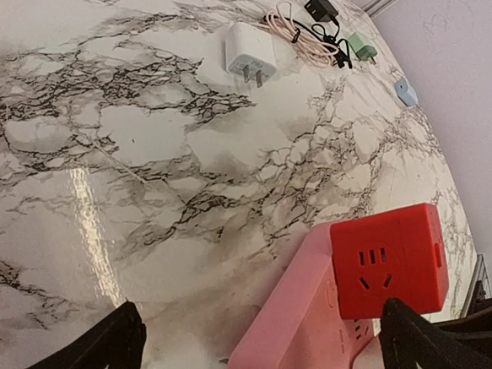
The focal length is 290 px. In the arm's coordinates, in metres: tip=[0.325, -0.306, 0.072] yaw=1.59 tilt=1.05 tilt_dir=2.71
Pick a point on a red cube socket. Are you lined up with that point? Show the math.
Red cube socket: at (389, 255)
Where the gripper would land if lowered straight down: (189, 313)
Offset right in the image ~ 0.072 m
Offset up in the image ~ 0.027 m
Image right, in the arm's axes = (cos(yaw), sin(yaw)) = (cos(1.59), sin(1.59)) = (-0.019, 1.000)
Image up, in the arm's axes = (-sin(yaw), cos(yaw)) = (-1.000, -0.019)
Move = offset right * image right + offset up * image up = 0.072 * (-0.019, 1.000) + 0.027 * (-1.000, -0.019) = (-0.028, 0.071) m
Goal = tip + move = (0.325, -0.306) + (-0.028, 0.071) = (0.297, -0.235) m
Distance to move = sqrt((-0.028)**2 + 0.071**2) = 0.076 m
Lined up (within 0.02 m)? 0.076 >= 0.02, so no
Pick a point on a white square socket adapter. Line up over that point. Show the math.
White square socket adapter: at (250, 56)
Where the gripper would land if lowered straight down: (189, 313)
Offset right in the image ~ 0.021 m
Offset up in the image ~ 0.184 m
Image right, in the arm's axes = (cos(yaw), sin(yaw)) = (cos(1.59), sin(1.59)) = (-0.019, 1.000)
Image up, in the arm's axes = (-sin(yaw), cos(yaw)) = (-1.000, -0.019)
Move = offset right * image right + offset up * image up = 0.021 * (-0.019, 1.000) + 0.184 * (-1.000, -0.019) = (-0.184, 0.018) m
Goal = tip + move = (0.325, -0.306) + (-0.184, 0.018) = (0.141, -0.288) m
Distance to move = sqrt((-0.184)**2 + 0.018**2) = 0.185 m
Lined up already (within 0.02 m)? 0.185 >= 0.02, so no
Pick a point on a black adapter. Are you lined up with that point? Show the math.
Black adapter: at (319, 8)
Where the gripper would land if lowered straight down: (189, 313)
Offset right in the image ~ 0.148 m
Offset up in the image ~ 0.398 m
Image right, in the arm's axes = (cos(yaw), sin(yaw)) = (cos(1.59), sin(1.59)) = (-0.019, 1.000)
Image up, in the arm's axes = (-sin(yaw), cos(yaw)) = (-1.000, -0.019)
Move = offset right * image right + offset up * image up = 0.148 * (-0.019, 1.000) + 0.398 * (-1.000, -0.019) = (-0.401, 0.140) m
Goal = tip + move = (0.325, -0.306) + (-0.401, 0.140) = (-0.076, -0.166) m
Distance to move = sqrt((-0.401)**2 + 0.140**2) = 0.425 m
Lined up (within 0.02 m)? 0.425 >= 0.02, so no
